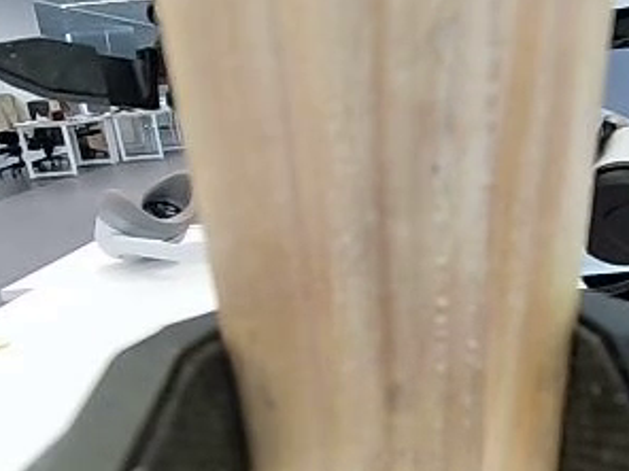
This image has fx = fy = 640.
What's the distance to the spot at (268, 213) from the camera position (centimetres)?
Around 6.9 cm.
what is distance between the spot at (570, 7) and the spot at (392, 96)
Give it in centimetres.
Around 1.9 cm.
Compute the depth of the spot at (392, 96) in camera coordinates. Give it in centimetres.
Around 6.4 cm.
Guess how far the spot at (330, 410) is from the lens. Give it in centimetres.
Around 7.5 cm.
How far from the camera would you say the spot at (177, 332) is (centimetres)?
Around 8.0 cm.
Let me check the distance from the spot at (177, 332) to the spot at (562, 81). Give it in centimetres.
Around 5.3 cm.
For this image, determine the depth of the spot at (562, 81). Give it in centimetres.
Around 6.4 cm.
